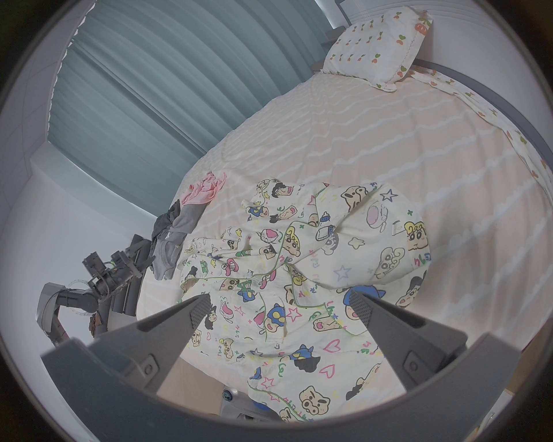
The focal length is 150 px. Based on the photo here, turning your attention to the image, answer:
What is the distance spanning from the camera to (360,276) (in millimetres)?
172

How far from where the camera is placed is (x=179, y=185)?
175.0cm

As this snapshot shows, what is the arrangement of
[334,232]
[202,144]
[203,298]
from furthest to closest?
[202,144] > [334,232] > [203,298]

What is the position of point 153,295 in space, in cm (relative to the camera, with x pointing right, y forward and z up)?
(-64.0, 58.6, -38.7)

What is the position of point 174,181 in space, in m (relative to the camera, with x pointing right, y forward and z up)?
(-1.327, 1.684, 0.515)

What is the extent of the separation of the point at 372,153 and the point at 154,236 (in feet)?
3.345

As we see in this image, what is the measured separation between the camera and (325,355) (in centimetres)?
14.5

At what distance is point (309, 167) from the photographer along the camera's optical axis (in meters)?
0.332

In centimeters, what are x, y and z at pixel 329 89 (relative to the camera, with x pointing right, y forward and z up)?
(23.1, 49.5, 57.1)

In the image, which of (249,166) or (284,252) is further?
(249,166)

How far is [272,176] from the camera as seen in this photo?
415 mm

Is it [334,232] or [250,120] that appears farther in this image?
[250,120]

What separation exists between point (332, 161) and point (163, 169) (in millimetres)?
2000

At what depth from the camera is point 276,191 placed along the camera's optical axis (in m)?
0.321

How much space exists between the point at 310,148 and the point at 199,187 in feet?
1.810

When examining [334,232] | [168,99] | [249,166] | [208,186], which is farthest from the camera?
[168,99]

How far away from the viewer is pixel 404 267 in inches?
5.78

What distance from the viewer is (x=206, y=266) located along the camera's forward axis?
1.223 ft

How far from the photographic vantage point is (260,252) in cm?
28.2

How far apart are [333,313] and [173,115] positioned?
1775 mm

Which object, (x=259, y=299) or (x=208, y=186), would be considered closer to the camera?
(x=259, y=299)

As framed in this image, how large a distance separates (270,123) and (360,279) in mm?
761

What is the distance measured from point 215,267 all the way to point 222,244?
0.060 metres
